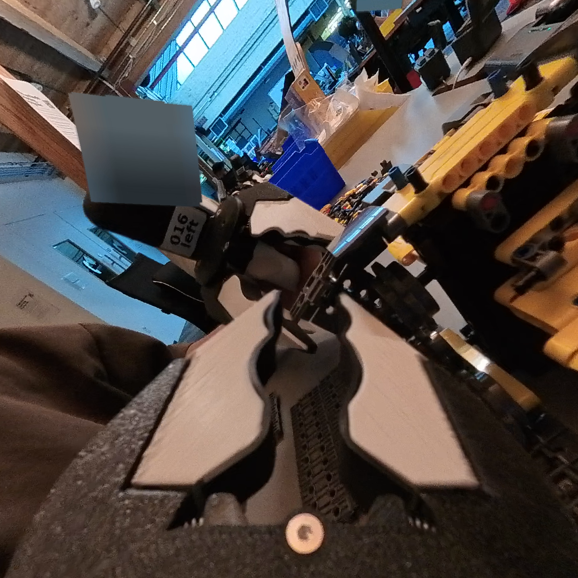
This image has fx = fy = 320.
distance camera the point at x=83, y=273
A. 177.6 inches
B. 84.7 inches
A
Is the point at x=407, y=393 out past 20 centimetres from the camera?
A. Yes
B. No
B
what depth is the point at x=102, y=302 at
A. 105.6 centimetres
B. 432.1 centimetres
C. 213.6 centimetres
B
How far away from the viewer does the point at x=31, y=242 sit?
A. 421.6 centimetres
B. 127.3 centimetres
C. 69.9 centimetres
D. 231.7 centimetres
A
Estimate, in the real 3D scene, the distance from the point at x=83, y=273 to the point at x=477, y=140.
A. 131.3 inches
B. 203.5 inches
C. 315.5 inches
B
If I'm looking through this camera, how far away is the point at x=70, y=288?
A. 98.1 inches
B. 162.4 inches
B
